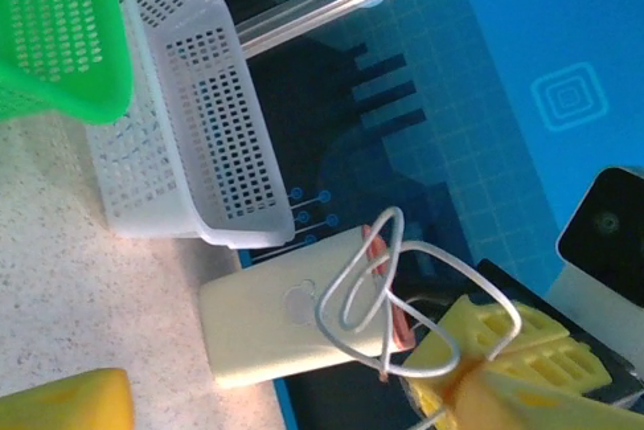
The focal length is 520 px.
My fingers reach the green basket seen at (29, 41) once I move eight inches to the left, zero inches up and fourteen inches forward.
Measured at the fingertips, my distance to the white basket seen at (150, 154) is fourteen inches.
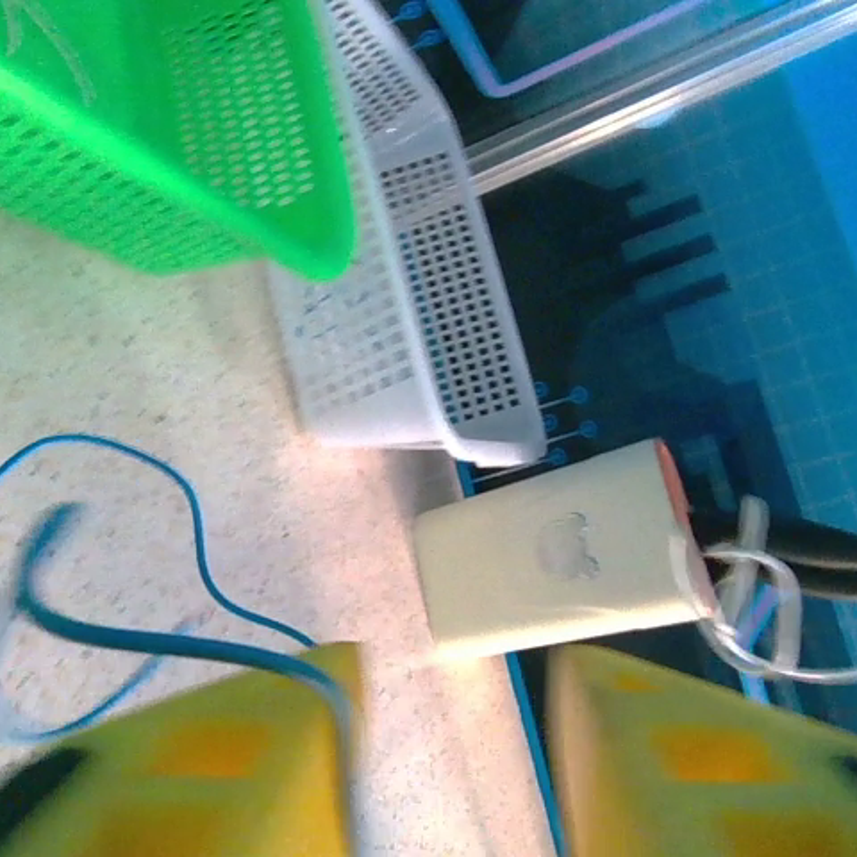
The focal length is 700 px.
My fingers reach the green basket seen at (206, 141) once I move six inches to the left, two inches up and fourteen inches forward.
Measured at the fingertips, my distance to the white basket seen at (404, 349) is twelve inches.
